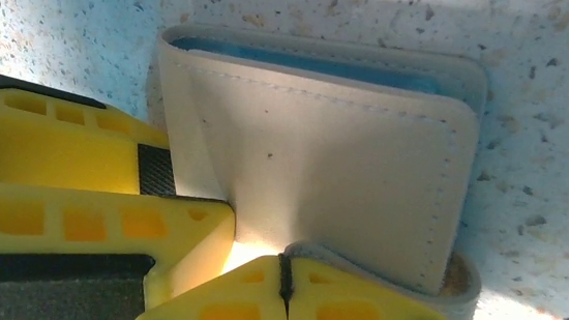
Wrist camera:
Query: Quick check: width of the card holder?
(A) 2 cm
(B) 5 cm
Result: (B) 5 cm
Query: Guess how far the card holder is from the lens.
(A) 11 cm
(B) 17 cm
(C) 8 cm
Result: (C) 8 cm
